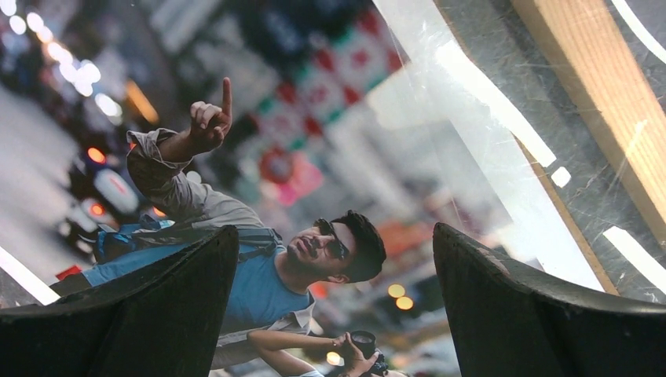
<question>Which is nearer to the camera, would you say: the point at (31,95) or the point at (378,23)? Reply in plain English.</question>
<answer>The point at (378,23) is closer.</answer>
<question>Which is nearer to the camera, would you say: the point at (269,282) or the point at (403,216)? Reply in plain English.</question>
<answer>The point at (403,216) is closer.</answer>
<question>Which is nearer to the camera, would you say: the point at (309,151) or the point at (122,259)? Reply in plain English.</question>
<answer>The point at (309,151) is closer.</answer>
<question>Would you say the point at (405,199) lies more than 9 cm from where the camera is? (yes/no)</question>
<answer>yes</answer>
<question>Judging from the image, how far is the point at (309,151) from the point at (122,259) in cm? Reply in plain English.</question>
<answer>They're about 14.0 cm apart.</answer>
